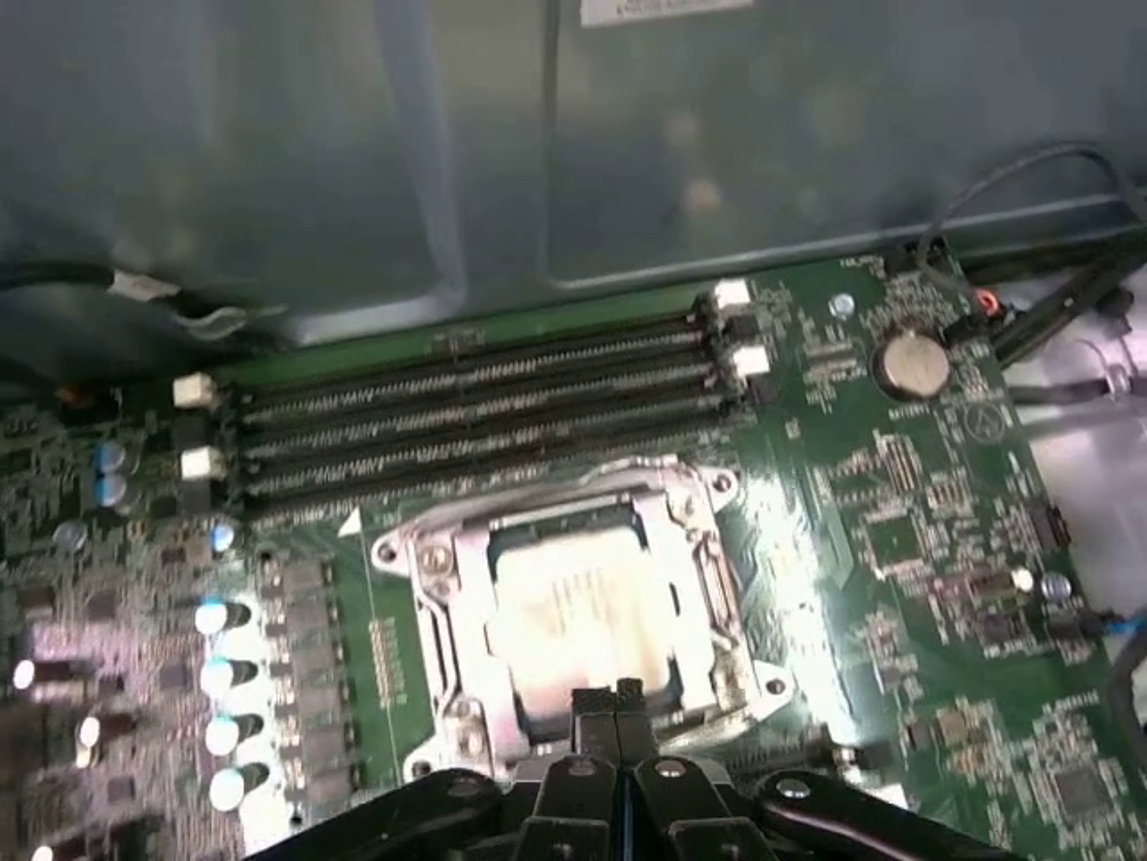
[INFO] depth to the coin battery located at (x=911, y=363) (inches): 8.2
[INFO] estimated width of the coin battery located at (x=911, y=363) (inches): 0.9
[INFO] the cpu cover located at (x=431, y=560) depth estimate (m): 0.187
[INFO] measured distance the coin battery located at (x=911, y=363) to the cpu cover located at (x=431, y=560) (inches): 5.9
